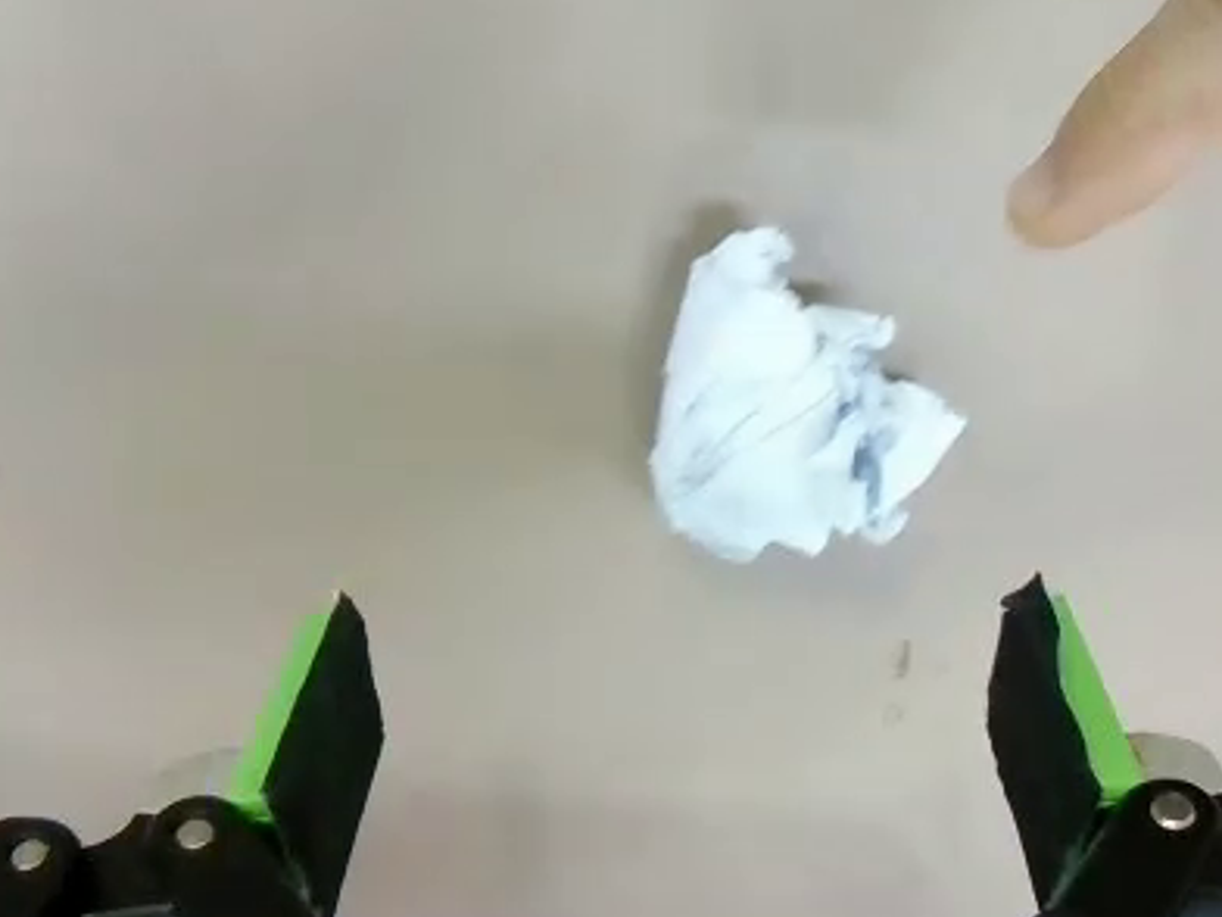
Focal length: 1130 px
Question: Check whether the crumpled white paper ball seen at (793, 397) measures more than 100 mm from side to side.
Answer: no

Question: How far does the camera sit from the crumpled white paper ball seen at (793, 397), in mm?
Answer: It's about 186 mm away.

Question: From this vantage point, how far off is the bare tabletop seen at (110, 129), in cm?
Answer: Maybe 18.4 cm.

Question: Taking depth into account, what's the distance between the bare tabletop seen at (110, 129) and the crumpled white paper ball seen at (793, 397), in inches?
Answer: Best guess: 5.0 in.

